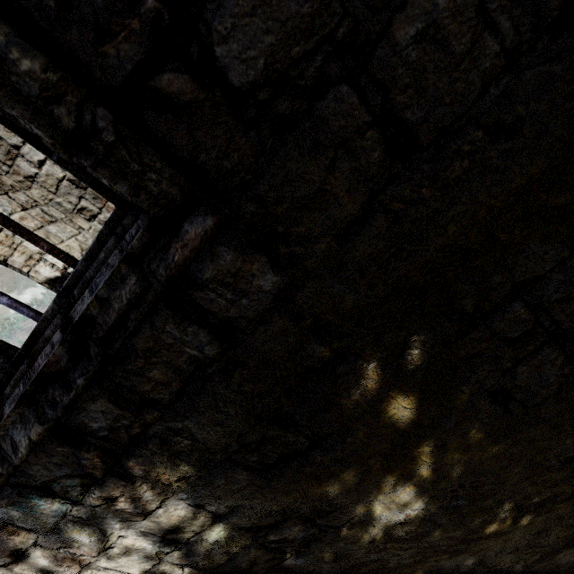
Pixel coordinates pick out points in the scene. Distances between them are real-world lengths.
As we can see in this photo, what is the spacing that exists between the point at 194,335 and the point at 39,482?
1.37 meters

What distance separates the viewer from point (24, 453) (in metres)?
1.38

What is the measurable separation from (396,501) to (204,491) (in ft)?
4.38

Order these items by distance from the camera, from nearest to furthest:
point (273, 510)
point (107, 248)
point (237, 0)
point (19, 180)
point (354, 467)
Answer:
point (237, 0) → point (107, 248) → point (354, 467) → point (273, 510) → point (19, 180)

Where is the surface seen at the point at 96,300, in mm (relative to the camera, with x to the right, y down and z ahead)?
(-739, 54, 1112)

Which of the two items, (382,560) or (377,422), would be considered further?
(382,560)

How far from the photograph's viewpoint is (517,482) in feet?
6.77

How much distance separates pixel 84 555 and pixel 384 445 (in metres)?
2.21

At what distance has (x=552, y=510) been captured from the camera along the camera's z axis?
7.60 feet

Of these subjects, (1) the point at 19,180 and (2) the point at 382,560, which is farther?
(1) the point at 19,180

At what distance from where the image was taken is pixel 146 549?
2.04m

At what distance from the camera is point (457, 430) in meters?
1.72

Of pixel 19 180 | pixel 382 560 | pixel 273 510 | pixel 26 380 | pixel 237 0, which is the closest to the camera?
pixel 237 0

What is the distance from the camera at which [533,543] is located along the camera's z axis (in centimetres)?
257

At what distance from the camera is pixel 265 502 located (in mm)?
1884

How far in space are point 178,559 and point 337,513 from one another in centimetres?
124

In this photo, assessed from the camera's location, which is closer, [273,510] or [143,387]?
[143,387]

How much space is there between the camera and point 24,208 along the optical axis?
544 centimetres

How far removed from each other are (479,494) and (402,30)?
2.83 metres

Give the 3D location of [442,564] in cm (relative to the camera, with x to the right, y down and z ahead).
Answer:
(141, 252, 260)

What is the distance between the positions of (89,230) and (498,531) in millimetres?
7976

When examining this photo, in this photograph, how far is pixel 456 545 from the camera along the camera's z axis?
2449mm

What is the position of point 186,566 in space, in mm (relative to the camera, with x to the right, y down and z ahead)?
(-765, 2118, 2176)
